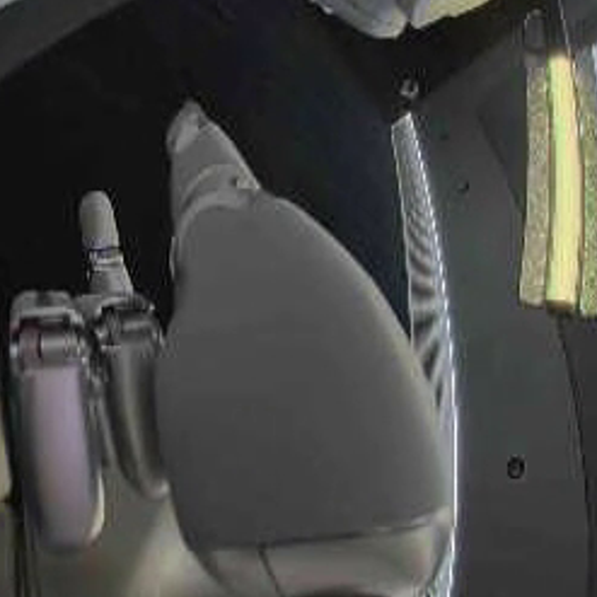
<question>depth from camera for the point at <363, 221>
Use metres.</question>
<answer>1.78 m</answer>
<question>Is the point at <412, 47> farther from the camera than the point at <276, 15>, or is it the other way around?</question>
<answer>the point at <412, 47></answer>
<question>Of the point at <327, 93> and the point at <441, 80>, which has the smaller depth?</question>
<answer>the point at <327, 93></answer>
